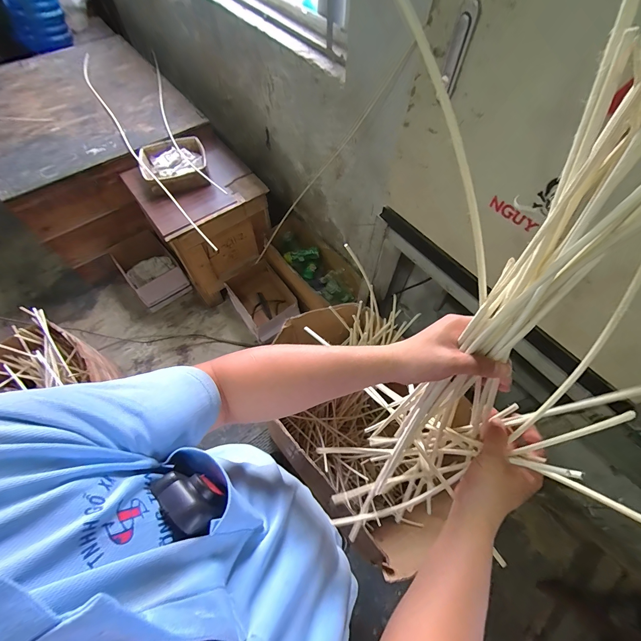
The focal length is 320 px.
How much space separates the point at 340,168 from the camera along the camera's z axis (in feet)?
3.56

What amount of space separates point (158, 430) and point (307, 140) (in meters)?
1.19

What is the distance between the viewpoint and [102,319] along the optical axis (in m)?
1.69

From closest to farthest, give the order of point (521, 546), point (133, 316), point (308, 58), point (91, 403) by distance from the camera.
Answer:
1. point (91, 403)
2. point (308, 58)
3. point (521, 546)
4. point (133, 316)

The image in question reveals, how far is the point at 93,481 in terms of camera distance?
20.1 centimetres

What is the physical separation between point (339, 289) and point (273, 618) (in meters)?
1.18

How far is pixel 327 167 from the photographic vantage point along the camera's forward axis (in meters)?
1.08

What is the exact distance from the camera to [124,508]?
20.7cm

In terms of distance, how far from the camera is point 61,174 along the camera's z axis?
4.365 feet

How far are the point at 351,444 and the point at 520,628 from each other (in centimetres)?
84.4

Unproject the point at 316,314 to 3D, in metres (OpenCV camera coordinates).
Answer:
(-0.013, -0.018, 0.976)

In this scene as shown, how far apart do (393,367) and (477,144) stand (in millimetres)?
378

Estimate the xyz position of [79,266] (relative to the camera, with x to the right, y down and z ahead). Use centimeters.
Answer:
(-128.6, -29.1, 169.8)

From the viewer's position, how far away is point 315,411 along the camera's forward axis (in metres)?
1.20

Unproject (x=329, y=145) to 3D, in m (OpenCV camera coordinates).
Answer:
(0.032, -0.626, 1.138)

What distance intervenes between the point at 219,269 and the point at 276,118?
700 millimetres

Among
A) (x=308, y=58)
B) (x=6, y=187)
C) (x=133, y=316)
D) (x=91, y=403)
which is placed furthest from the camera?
(x=133, y=316)

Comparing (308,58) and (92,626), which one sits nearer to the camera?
(92,626)

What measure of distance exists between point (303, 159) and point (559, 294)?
4.018 feet

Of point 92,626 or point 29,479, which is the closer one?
point 92,626

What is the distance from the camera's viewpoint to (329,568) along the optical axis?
1.188 ft

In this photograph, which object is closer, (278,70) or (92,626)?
(92,626)

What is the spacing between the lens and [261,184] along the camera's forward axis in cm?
138.2
